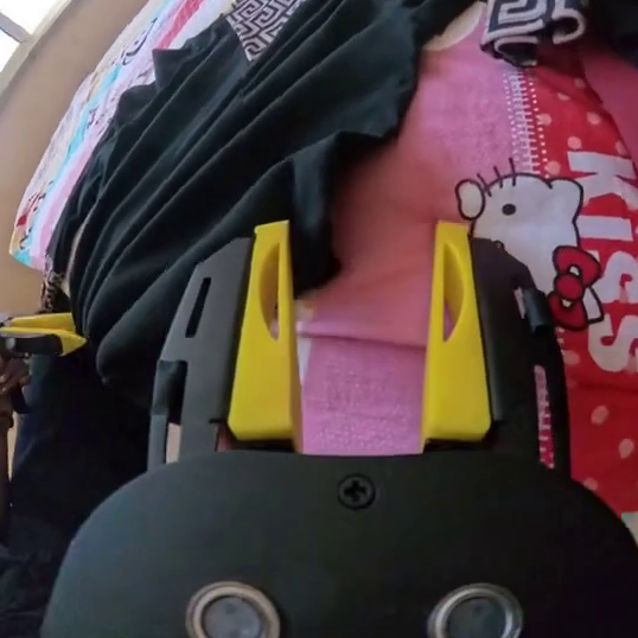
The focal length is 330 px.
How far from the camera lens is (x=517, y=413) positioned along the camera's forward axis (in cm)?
6.3

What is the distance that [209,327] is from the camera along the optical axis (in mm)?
86

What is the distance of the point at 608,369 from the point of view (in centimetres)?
10.0

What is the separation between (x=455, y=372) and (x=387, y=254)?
0.094m

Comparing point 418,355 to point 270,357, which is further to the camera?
point 418,355

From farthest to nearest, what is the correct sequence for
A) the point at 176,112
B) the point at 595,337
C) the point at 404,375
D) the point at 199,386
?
the point at 176,112 → the point at 404,375 → the point at 595,337 → the point at 199,386

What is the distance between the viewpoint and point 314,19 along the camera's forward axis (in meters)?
0.202

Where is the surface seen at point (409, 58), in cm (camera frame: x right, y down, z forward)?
(5.4, -15.7, 15.8)

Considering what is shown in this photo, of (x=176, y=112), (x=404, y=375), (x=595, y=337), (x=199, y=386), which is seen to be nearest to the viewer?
(x=199, y=386)

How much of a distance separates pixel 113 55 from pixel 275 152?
104.9 cm

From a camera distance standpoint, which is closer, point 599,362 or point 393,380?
point 599,362

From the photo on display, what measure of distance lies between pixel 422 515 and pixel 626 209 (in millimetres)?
144

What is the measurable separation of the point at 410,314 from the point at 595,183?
0.104 meters

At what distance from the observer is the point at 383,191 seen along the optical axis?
0.160 meters

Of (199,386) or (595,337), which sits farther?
(595,337)

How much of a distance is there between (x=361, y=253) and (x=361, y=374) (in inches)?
2.29

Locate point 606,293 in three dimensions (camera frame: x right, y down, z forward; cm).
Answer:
(11.3, -0.4, 10.3)

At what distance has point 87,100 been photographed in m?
0.693

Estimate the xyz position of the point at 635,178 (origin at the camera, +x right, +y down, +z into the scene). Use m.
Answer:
(0.139, -0.053, 0.095)

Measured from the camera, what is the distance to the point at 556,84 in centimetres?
11.3

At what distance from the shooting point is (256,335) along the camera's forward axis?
0.272ft

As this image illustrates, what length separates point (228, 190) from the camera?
0.211 m

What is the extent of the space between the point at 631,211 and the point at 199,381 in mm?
169
